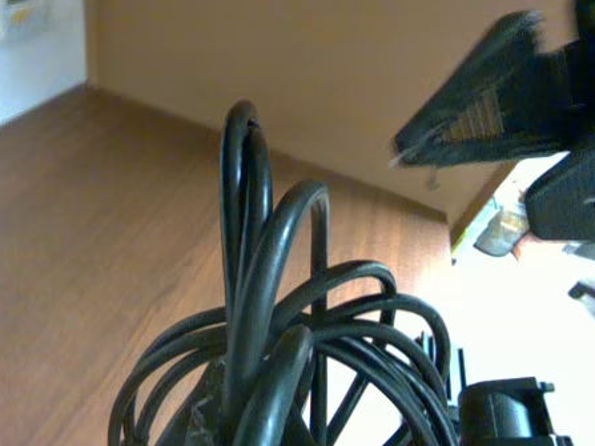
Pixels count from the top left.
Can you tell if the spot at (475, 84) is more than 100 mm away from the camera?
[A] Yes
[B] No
A
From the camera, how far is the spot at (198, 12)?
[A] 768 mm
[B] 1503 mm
A
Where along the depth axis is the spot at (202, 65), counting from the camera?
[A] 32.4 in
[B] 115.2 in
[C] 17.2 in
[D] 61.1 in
A
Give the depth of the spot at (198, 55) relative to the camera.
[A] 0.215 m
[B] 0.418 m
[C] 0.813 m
C
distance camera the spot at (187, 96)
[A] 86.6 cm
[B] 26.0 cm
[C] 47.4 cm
A
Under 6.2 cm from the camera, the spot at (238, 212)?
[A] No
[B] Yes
A
